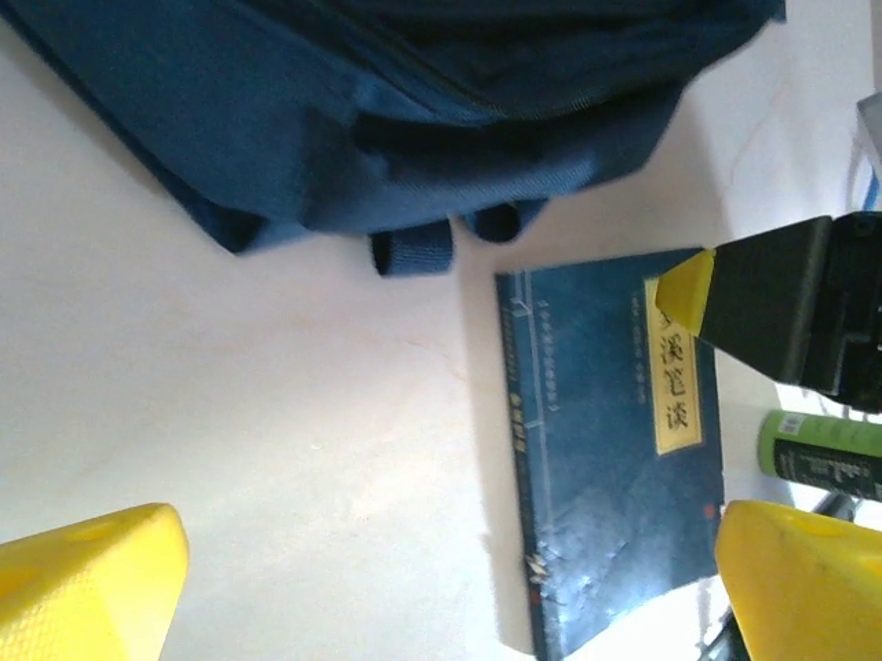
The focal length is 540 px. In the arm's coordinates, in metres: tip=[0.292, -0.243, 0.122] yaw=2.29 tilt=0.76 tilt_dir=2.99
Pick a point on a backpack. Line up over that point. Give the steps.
Backpack: pixel (290, 117)
Where the gripper would land: (267, 434)
Error right in the picture ≈ -0.011 m, ignoring height (the point only appears right of the landing spot because of the viewpoint)
Error up in the picture ≈ 0.083 m
Picture right, in the arm's axes = (cos(yaw), sin(yaw)) = (cos(2.29), sin(2.29)) = (-0.659, 0.752)
Picture up, in the arm's axes = (-sin(yaw), cos(yaw)) = (-0.752, -0.659)
Move = error right × picture right + error up × picture up = -0.011 × (-0.659, 0.752) + 0.083 × (-0.752, -0.659) = (-0.055, -0.063) m
New position = tip + move = (0.292, -0.243) + (-0.055, -0.063) = (0.237, -0.306) m
Distance to move = √((-0.055)² + (-0.063)²) = 0.084 m
Lined up already (within 0.02 m)? 0.084 ≥ 0.02, so no
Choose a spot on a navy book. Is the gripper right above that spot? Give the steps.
Navy book: pixel (613, 406)
Where the gripper would land: (267, 434)
Error right in the picture ≈ 0.166 m
Error up in the picture ≈ -0.006 m, ignoring height (the point only appears above the landing spot because of the viewpoint)
Picture right, in the arm's axes = (cos(yaw), sin(yaw)) = (cos(2.29), sin(2.29)) = (-0.659, 0.752)
Picture up, in the arm's axes = (-sin(yaw), cos(yaw)) = (-0.752, -0.659)
Move = error right × picture right + error up × picture up = 0.166 × (-0.659, 0.752) + (-0.006) × (-0.752, -0.659) = (-0.105, 0.129) m
New position = tip + move = (0.292, -0.243) + (-0.105, 0.129) = (0.187, -0.114) m
Distance to move = √((-0.105)² + 0.129²) = 0.166 m
Lined up (within 0.02 m)? 0.166 ≥ 0.02, so no
